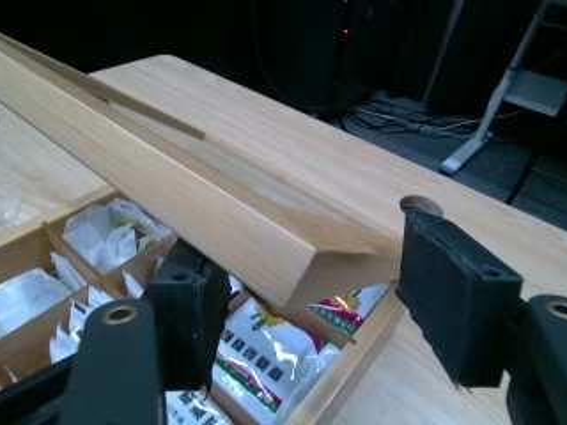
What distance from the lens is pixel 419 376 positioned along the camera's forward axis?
28.5 cm

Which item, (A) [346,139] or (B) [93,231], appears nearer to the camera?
(B) [93,231]

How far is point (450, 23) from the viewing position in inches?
76.50

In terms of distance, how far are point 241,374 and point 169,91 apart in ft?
1.66

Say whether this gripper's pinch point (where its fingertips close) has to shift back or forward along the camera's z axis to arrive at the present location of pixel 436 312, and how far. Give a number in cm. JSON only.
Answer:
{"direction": "back", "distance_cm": 3.0}

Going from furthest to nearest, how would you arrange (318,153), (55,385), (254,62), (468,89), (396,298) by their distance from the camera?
(468,89), (254,62), (318,153), (396,298), (55,385)

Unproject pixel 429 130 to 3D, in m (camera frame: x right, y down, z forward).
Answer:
(0.780, -0.440, 2.052)

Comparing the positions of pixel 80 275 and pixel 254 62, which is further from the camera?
pixel 254 62

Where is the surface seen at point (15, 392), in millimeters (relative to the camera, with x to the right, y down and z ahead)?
(-41, 27, 58)

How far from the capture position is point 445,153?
1892 mm

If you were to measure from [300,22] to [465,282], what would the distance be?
1.71 m

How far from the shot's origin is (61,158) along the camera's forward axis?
0.44 metres

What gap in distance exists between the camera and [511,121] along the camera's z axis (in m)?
2.00

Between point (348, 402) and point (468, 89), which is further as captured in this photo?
point (468, 89)

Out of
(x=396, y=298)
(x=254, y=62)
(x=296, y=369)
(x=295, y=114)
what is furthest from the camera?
(x=254, y=62)

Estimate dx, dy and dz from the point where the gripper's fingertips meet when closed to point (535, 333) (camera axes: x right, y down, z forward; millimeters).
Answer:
(32, 13, -50)

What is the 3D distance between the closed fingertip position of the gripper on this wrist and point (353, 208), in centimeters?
32.6

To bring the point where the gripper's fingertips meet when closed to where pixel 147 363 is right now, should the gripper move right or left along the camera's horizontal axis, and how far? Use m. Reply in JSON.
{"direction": "left", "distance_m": 0.028}

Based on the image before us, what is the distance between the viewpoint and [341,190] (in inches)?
17.82

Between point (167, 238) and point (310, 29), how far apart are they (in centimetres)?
154.0

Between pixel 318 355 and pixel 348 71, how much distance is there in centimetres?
177.8

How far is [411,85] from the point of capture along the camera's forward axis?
7.339ft

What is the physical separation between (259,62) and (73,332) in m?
1.71

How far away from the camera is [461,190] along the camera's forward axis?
0.48 m

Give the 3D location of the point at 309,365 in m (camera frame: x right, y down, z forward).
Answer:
(0.014, 0.085, 0.214)

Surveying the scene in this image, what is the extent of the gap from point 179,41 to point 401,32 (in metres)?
1.30

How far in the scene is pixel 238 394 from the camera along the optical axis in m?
0.20
